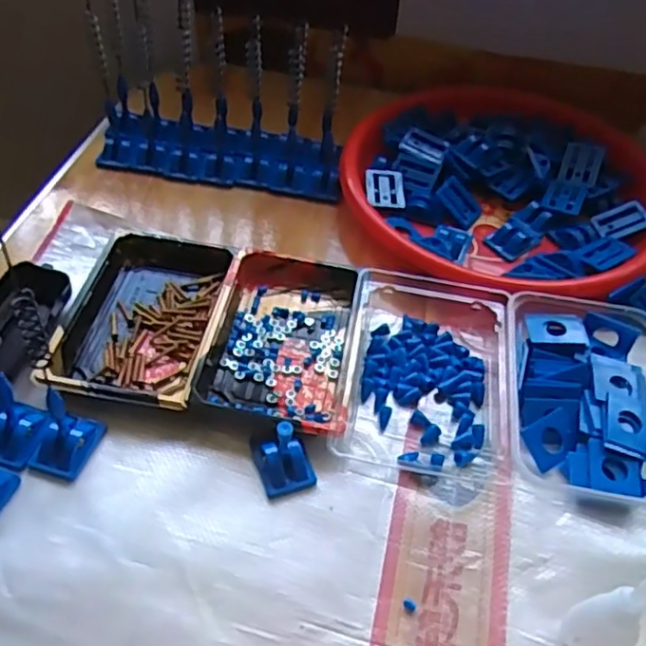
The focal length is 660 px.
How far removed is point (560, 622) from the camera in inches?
15.02

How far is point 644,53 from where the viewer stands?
0.71 metres

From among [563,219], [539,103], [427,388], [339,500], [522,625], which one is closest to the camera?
[522,625]

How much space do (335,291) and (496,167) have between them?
0.22m

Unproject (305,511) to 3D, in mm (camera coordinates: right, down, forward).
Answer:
(-11, 120, 423)

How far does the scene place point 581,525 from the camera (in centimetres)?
42.7

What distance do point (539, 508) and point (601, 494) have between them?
0.04 m

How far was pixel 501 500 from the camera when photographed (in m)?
0.43

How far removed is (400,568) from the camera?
40.0 centimetres

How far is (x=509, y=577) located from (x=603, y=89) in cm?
55.5

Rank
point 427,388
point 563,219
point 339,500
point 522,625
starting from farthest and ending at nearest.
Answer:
point 563,219 > point 427,388 > point 339,500 > point 522,625

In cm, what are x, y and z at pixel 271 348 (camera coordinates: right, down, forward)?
(-4.0, 1.9, 50.6)

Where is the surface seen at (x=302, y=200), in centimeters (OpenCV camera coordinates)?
(-1.9, -11.5, 62.7)

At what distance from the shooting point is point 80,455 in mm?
432

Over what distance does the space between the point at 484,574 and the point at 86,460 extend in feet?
0.86

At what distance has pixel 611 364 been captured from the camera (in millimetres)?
489

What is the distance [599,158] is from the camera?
64.6cm

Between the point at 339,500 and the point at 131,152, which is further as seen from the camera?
the point at 131,152

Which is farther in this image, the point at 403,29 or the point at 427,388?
the point at 403,29

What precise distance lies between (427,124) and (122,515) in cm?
49.0

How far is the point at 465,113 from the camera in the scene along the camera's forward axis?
70.8 cm

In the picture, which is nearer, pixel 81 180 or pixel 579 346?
pixel 579 346

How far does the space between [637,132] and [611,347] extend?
276 millimetres
